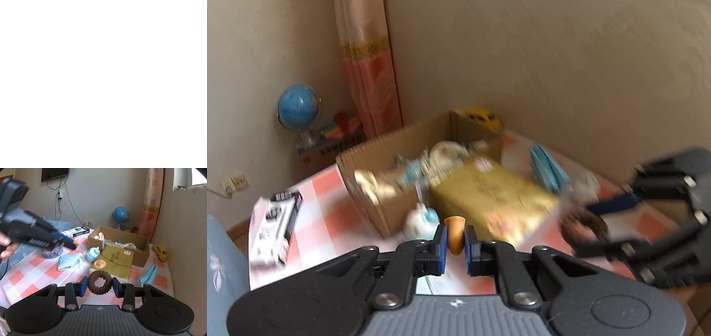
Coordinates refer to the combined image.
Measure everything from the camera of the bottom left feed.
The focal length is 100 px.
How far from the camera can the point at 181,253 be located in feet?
0.861

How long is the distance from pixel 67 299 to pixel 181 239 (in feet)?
1.380

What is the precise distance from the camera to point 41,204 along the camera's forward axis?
1.534 m

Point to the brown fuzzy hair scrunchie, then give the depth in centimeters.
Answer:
(99, 282), 23.7 centimeters

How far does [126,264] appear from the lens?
245 millimetres

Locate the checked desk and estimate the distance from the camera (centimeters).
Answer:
(39, 271), 27.5 centimeters

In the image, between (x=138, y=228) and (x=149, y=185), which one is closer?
(x=149, y=185)

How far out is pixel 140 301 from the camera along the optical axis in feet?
0.708

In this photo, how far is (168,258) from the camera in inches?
14.82

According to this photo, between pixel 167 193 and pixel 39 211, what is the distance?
2237mm

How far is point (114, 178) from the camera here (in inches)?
37.29

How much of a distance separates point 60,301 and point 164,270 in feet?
1.249

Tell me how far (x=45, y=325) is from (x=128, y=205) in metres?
1.336

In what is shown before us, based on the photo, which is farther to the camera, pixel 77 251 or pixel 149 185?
pixel 149 185

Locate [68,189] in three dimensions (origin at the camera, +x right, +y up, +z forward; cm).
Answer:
(-53.3, 108.5, 122.0)

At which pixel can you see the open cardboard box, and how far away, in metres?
(139, 258), 0.313 metres

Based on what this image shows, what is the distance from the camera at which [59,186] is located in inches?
48.01

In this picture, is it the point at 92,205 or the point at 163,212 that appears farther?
the point at 92,205

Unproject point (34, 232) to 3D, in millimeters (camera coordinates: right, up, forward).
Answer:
(-100, 36, 117)

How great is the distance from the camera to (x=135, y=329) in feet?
0.113
